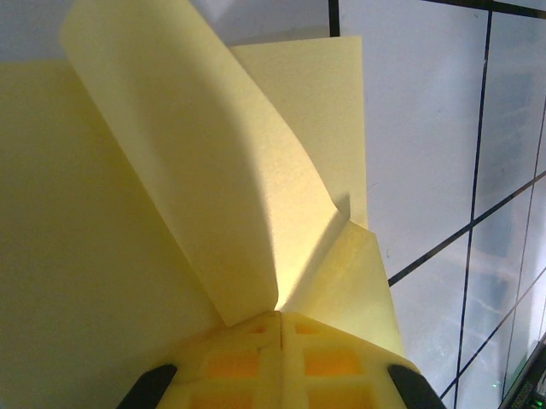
Query: From the point at (152,320), how far is the point at (171,145)? Measure in meters. Tell me briefly.
Result: It's about 0.037 m.
Query: How far into the scene is the point at (421,278), counting from the camera? Measure in meters. Tell me briefly.
Result: It's 0.147 m away.
Query: Let me know the depth of the point at (397,84). Measure in meters. Tell me briefly.
Result: Close to 0.110 m.
Query: Now find how far the point at (494,239) is from the point at (421,278). Measure in meters. Tell me briefly.
Result: They're about 0.087 m apart.
